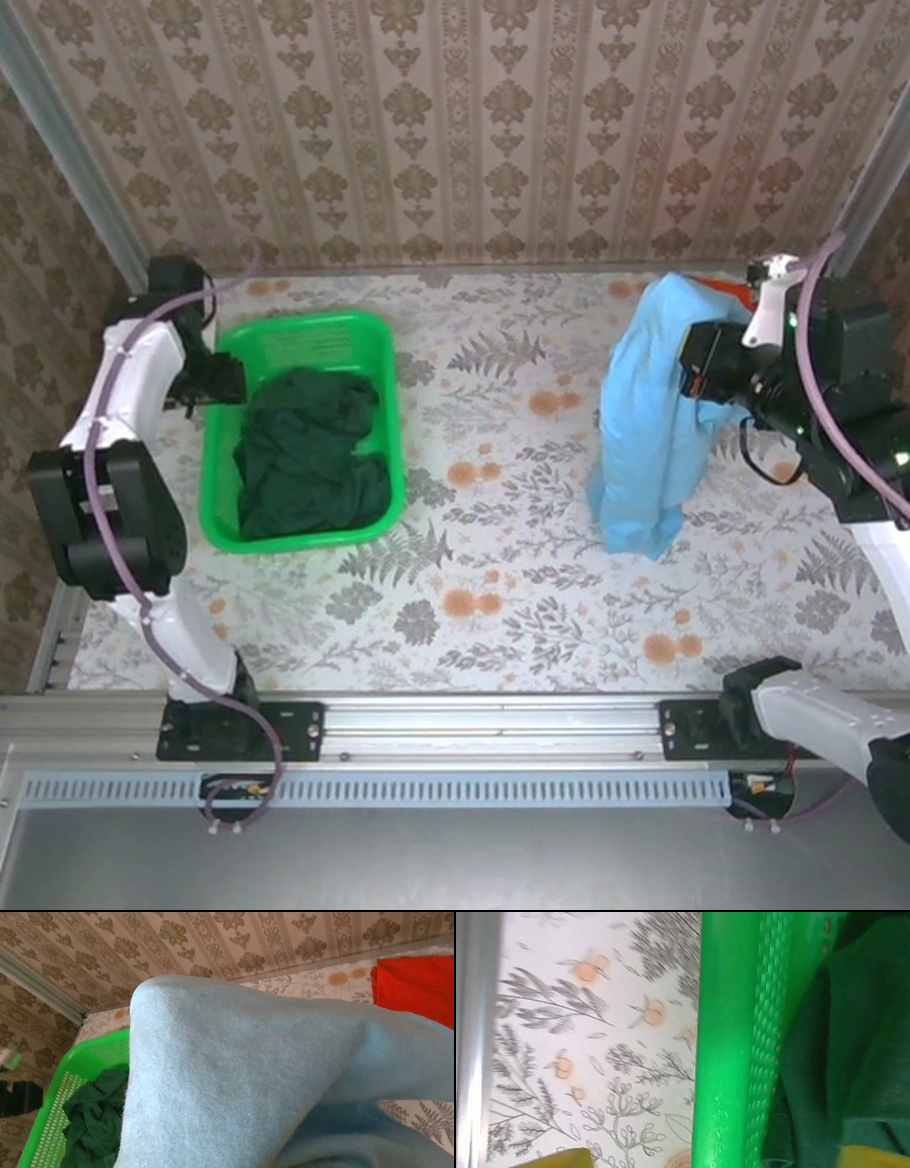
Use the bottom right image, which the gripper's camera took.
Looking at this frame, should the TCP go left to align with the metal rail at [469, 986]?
yes
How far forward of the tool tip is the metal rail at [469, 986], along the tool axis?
0.163 m
